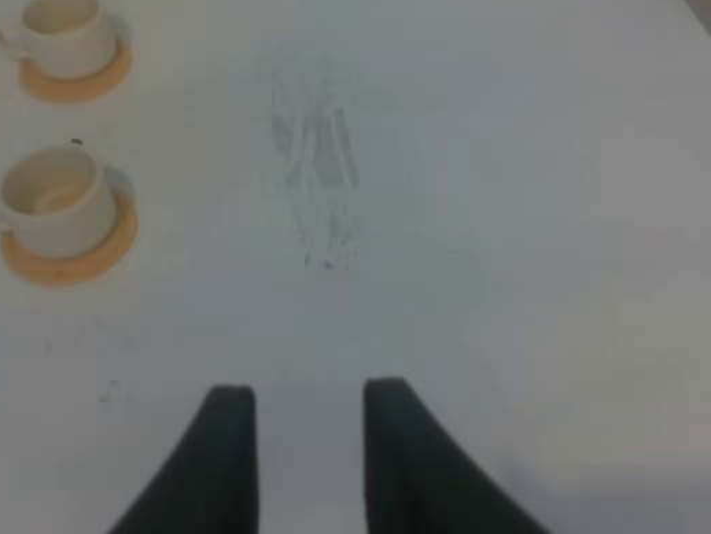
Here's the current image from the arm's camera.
**Question:** How far is the fingertip position from the coaster at (47, 272)?
[a] 20.8 inches [b] 7.9 inches [c] 12.8 inches
**Answer:** [c] 12.8 inches

